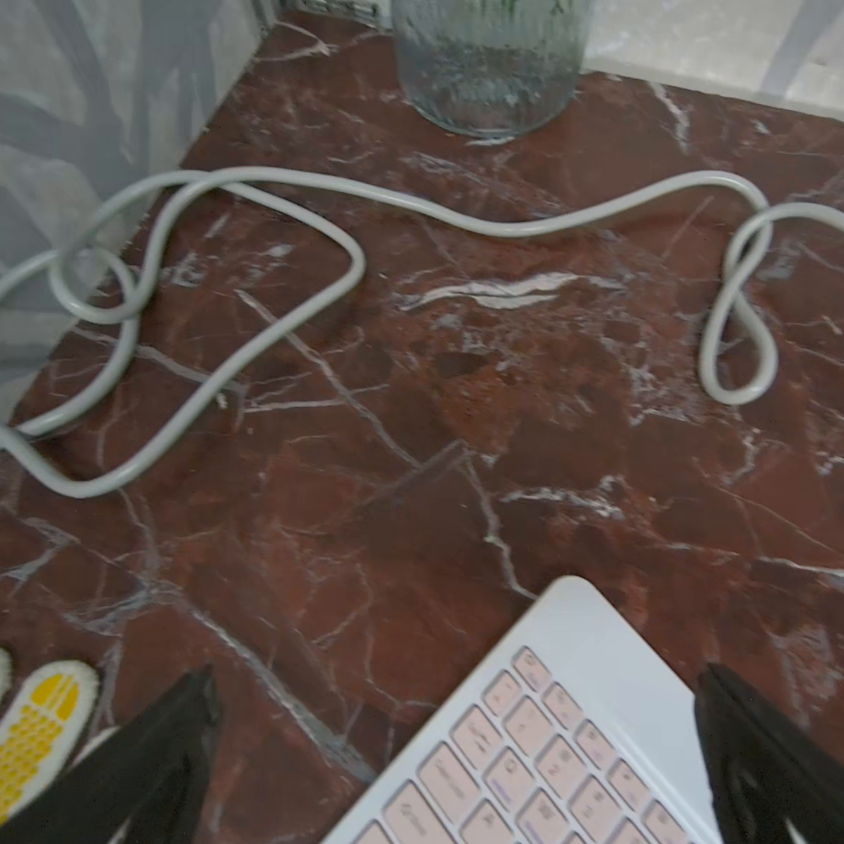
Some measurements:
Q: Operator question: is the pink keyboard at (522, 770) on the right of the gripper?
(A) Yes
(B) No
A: (A)
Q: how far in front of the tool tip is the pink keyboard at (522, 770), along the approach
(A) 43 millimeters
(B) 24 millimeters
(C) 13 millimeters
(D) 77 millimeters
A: (A)
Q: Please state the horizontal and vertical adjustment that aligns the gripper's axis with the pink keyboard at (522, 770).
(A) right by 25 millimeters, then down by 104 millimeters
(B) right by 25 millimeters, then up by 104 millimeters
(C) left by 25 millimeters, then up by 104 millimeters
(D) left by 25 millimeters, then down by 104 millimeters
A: (A)
